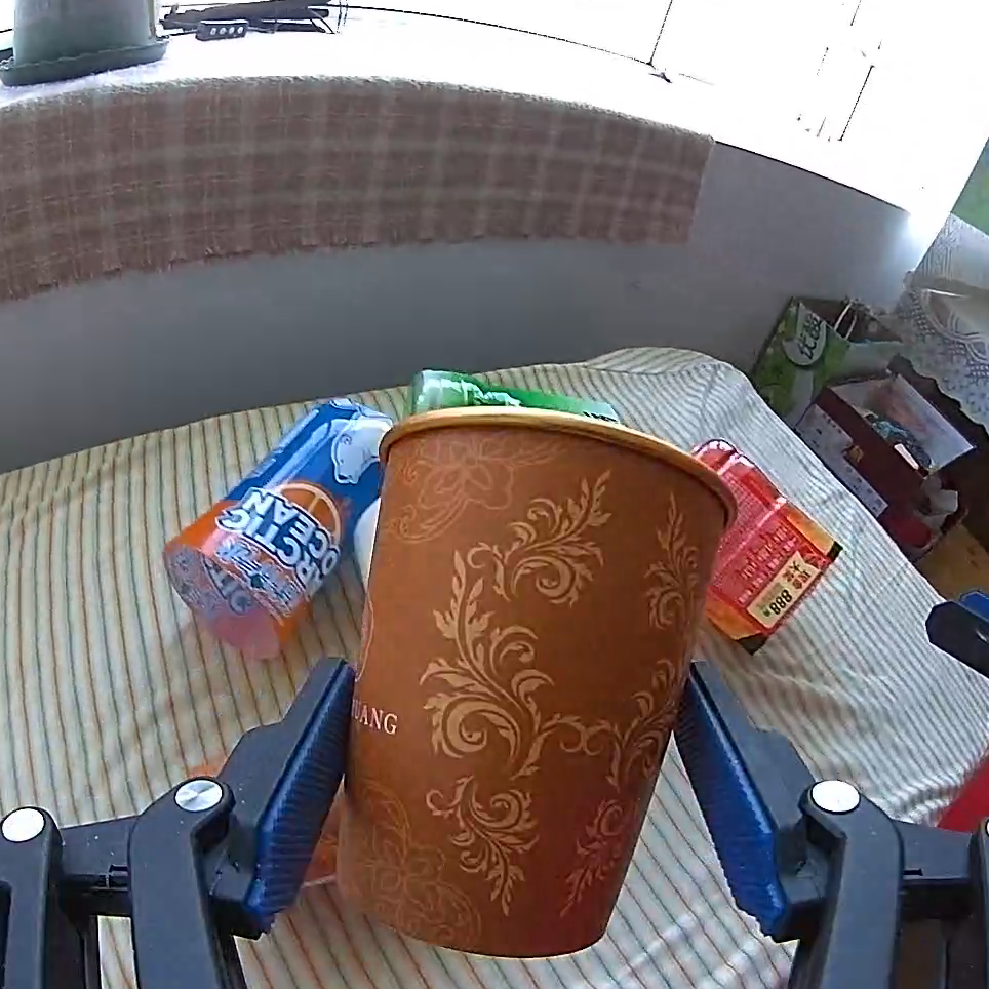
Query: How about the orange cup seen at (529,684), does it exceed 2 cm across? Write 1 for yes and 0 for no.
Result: 1
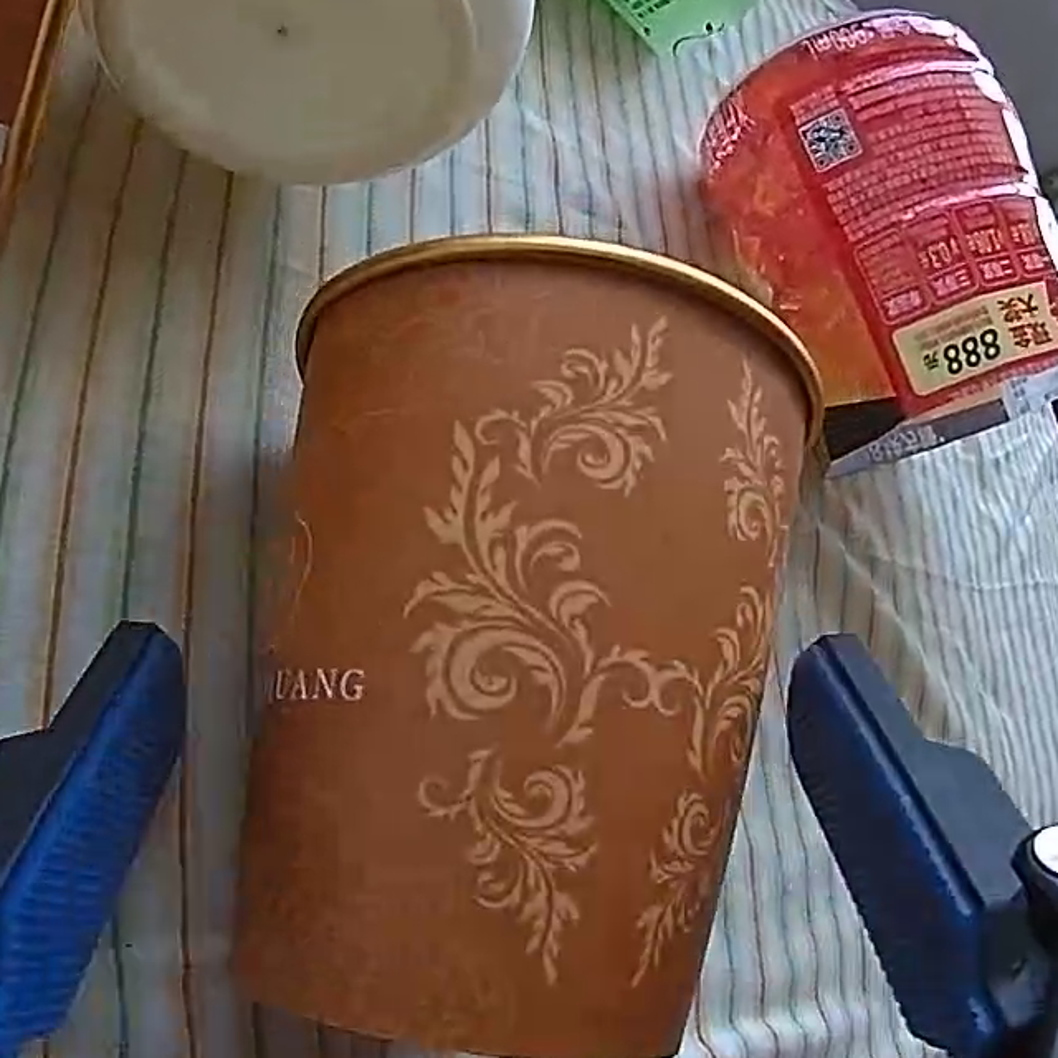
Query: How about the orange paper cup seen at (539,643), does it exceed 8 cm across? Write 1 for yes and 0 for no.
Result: 0
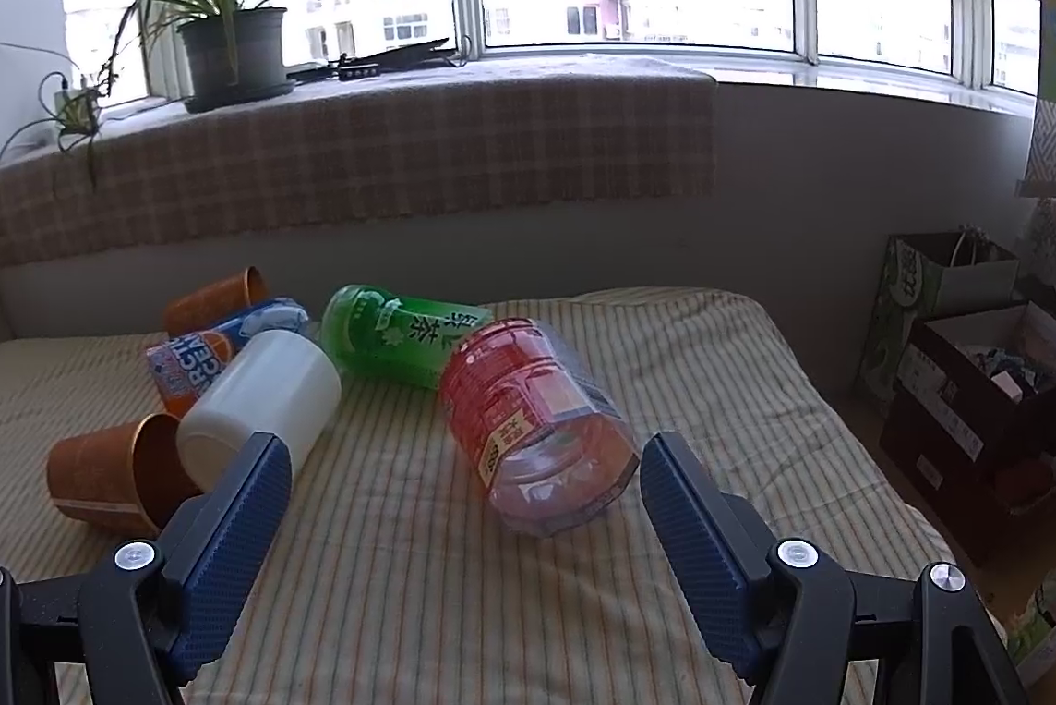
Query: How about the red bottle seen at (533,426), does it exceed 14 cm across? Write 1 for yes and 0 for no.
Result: 0
